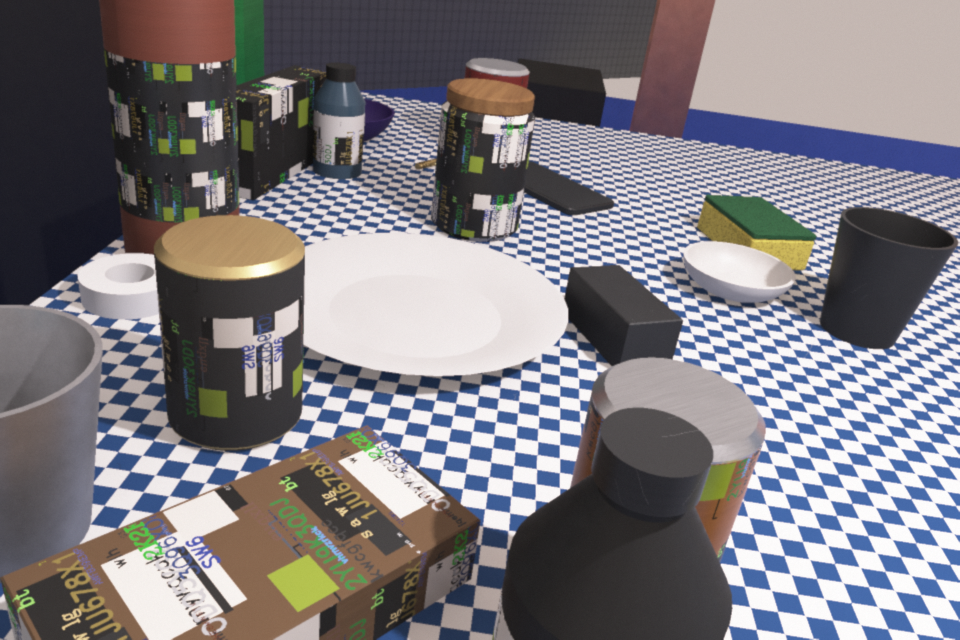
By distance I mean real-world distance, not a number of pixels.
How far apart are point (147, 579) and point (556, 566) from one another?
0.17m

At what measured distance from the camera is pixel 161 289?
0.39m

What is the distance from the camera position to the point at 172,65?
530 millimetres

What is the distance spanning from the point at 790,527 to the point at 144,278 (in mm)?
458

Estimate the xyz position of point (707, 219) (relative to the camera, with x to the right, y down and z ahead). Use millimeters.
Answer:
(233, -103, 805)

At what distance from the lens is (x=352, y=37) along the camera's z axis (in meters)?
4.08

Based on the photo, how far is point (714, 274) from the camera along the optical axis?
2.341 ft

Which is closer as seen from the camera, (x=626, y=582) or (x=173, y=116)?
(x=626, y=582)

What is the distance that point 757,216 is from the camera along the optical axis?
76.8cm

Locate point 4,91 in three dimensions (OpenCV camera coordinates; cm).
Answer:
(-56.5, -27.2, 93.5)

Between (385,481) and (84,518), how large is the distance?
13.6cm

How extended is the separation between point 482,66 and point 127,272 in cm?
48.3

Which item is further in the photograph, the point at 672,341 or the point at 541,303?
the point at 541,303

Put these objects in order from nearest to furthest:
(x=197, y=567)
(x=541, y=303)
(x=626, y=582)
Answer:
(x=626, y=582) → (x=197, y=567) → (x=541, y=303)

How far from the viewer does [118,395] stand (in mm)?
457

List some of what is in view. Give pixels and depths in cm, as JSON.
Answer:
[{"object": "block", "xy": [620, 314], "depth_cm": 53.9}, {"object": "phone", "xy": [563, 192], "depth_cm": 85.2}]

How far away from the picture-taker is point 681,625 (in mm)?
206

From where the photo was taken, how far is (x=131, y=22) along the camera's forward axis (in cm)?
51.6
